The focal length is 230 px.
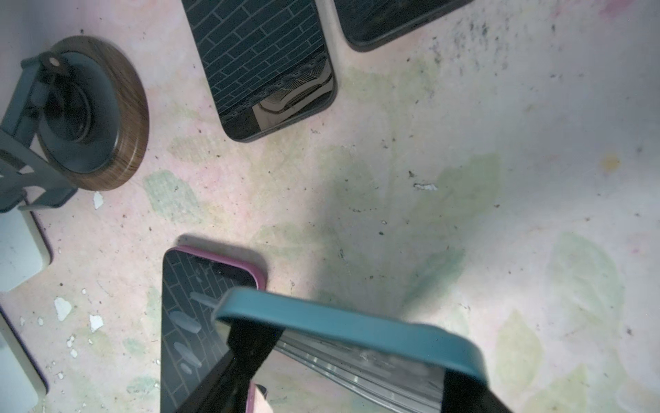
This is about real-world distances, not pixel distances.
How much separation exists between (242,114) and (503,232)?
0.15m

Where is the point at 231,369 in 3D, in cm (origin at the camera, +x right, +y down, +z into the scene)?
(-2.9, 4.2, 6.7)

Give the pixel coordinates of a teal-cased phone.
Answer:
[357,332]

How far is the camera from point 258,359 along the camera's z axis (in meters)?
0.08

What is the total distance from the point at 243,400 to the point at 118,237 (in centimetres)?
17.2

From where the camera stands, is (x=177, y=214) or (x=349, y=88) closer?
(x=349, y=88)

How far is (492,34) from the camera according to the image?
0.11 metres

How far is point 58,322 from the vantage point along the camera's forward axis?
19.9cm

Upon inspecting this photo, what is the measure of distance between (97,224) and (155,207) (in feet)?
0.19

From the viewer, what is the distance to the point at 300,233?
0.14 metres

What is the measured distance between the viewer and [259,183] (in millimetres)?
144

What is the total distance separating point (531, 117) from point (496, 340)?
4.29 inches

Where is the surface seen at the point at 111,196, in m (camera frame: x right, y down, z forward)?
(-0.163, -0.012, 0.171)

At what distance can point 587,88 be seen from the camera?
0.346 ft

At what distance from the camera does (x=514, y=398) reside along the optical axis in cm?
12.8

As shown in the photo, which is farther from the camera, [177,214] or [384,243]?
[177,214]

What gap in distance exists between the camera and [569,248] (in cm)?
11.4

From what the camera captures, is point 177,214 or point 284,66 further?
point 177,214
